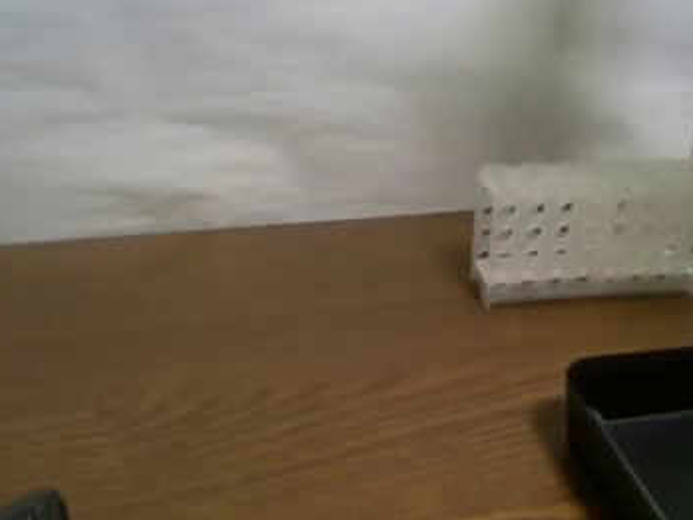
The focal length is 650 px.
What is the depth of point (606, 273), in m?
0.50
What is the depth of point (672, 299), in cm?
51.0
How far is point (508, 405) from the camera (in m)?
0.40
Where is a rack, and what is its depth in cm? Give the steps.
Pixel: (594, 232)
Opposite edges: (594, 162), (602, 293)
Size in pixels = sqrt((602 - 594)**2 + (293 - 162)**2) = 131 px
Real size ~ 10.3 cm
Distance from the camera = focal length * real size / size in pixels = 650 * 10.3 / 131 = 51.1 cm
